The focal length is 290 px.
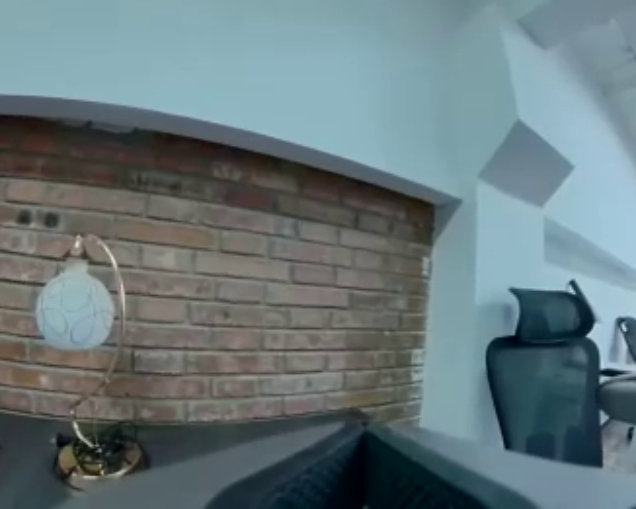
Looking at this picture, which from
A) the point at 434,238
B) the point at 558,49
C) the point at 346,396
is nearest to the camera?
the point at 346,396

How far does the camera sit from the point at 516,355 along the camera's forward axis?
0.63 m

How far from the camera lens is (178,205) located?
67.9 centimetres

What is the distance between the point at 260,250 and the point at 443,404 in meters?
0.71

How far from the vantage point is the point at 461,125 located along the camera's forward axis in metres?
0.86

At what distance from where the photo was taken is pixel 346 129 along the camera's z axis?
27.69 inches

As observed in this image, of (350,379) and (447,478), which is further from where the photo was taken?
(350,379)

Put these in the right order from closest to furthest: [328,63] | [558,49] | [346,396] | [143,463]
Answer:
[143,463]
[328,63]
[346,396]
[558,49]

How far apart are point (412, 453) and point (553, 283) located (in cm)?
169.4

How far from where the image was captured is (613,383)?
126mm

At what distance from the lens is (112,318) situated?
473mm

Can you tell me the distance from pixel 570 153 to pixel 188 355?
133.3 centimetres

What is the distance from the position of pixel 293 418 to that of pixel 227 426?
0.17 m

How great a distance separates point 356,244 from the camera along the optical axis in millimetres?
841

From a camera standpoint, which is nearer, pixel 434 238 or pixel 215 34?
pixel 215 34

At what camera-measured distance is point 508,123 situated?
2.290 feet

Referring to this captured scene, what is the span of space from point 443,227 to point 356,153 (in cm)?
41.1

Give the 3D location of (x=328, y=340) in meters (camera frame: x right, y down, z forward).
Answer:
(0.026, 0.234, 0.780)

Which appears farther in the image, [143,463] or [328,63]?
[328,63]

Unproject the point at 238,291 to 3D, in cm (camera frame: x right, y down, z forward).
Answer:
(-19.2, 8.8, 71.1)

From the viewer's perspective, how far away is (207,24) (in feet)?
1.95

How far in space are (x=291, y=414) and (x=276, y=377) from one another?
4.47 inches

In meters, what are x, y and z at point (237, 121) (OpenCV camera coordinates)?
(-0.176, -0.282, 0.608)
